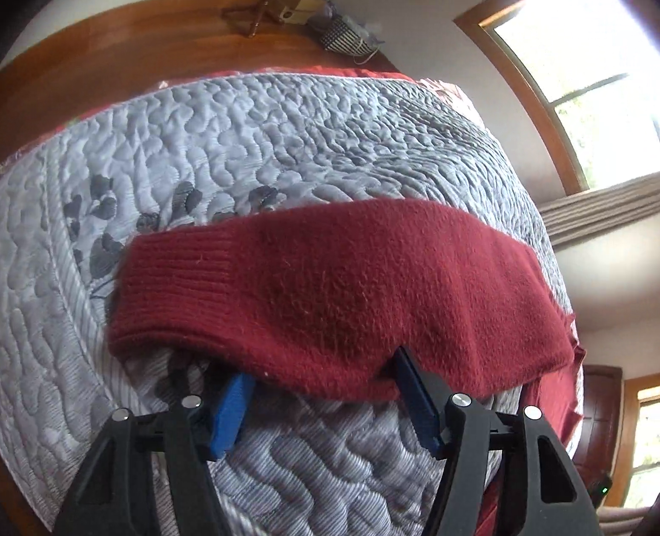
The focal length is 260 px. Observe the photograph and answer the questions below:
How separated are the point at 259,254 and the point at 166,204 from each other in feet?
0.294

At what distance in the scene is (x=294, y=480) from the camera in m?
0.086

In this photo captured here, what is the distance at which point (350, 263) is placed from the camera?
0.124 m

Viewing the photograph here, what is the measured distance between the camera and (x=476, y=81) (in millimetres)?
1225

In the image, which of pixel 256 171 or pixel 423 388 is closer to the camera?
pixel 423 388

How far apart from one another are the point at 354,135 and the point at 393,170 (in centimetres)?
9.6

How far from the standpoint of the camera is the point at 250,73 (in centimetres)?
23.0

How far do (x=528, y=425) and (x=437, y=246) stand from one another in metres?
0.115

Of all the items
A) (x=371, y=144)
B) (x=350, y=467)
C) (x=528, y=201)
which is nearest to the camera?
(x=350, y=467)

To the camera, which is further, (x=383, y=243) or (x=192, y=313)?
(x=383, y=243)

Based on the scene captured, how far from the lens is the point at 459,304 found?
13.6 cm

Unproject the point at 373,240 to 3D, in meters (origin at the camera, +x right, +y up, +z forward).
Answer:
(0.023, 0.014, 0.134)

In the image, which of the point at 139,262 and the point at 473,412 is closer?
the point at 473,412

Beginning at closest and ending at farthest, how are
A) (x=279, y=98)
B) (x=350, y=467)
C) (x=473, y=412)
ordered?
(x=473, y=412), (x=350, y=467), (x=279, y=98)

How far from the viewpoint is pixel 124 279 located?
0.107 metres

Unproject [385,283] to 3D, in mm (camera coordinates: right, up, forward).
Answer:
(26, -7, 123)

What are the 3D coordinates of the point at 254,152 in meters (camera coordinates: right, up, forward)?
(-0.064, 0.099, 0.203)

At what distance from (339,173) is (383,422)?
0.185 meters

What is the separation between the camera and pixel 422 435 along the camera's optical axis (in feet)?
0.240

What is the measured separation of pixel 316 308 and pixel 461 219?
13.8 cm

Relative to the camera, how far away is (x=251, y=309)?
111 millimetres

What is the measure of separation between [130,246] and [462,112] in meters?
1.232

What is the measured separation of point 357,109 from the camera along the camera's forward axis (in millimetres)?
293
